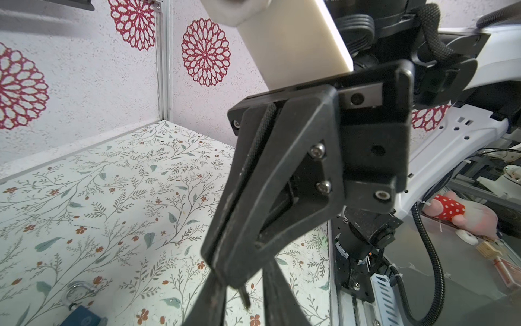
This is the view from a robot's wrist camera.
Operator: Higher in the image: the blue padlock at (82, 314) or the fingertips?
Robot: The fingertips
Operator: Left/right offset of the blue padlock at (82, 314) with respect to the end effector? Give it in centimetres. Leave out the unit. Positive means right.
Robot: -21.8
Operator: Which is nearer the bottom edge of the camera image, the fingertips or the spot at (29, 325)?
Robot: The spot at (29, 325)
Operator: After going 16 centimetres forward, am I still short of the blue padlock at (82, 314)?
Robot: No
